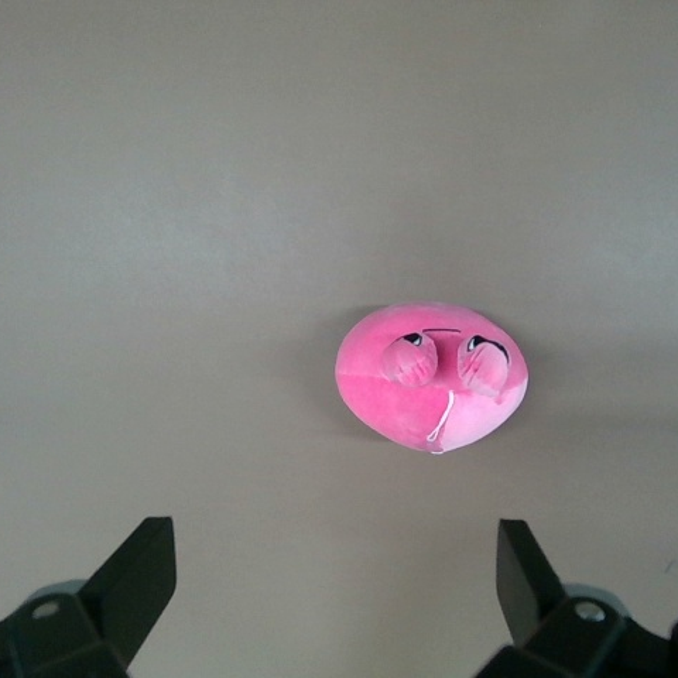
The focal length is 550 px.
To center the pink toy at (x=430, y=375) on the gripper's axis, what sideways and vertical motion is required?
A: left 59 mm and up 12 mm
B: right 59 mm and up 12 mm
B

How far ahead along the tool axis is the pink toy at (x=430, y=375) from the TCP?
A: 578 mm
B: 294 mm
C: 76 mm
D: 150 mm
B

